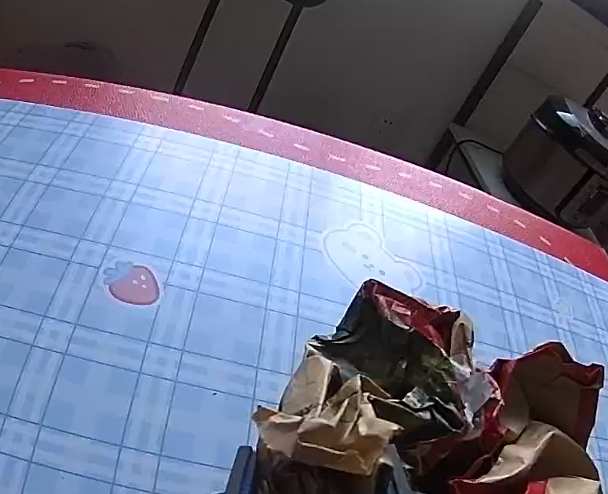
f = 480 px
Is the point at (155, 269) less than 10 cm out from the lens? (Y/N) N
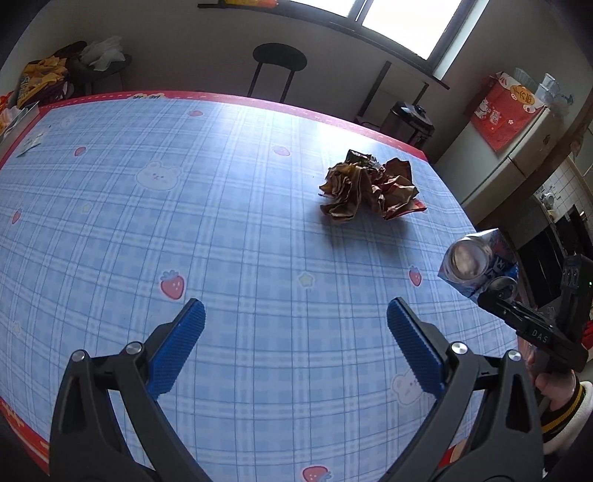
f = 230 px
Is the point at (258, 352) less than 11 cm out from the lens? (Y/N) N
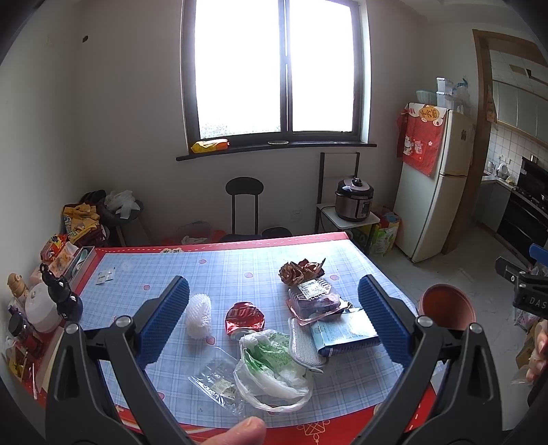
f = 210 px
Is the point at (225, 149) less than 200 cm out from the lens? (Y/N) Y
